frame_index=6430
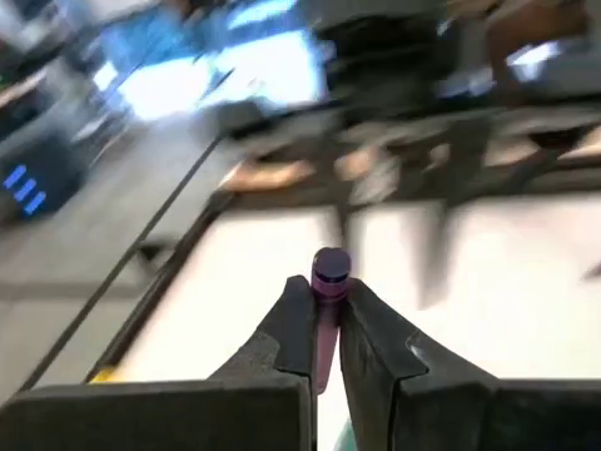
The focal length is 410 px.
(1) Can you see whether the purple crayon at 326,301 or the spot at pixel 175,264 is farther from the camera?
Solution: The spot at pixel 175,264.
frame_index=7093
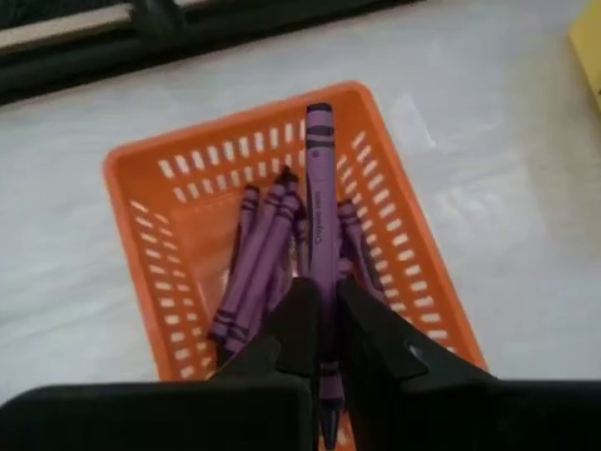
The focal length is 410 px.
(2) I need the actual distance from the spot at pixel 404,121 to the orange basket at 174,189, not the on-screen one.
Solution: 132 mm.
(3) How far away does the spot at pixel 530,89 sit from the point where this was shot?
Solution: 246 mm.
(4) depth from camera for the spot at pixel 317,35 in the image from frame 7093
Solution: 240 mm.
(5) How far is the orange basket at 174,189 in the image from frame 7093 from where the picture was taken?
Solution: 193 mm.
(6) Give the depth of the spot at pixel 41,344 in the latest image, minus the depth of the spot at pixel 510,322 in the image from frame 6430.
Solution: -258 mm.
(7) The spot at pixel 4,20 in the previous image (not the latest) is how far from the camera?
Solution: 3252 mm.
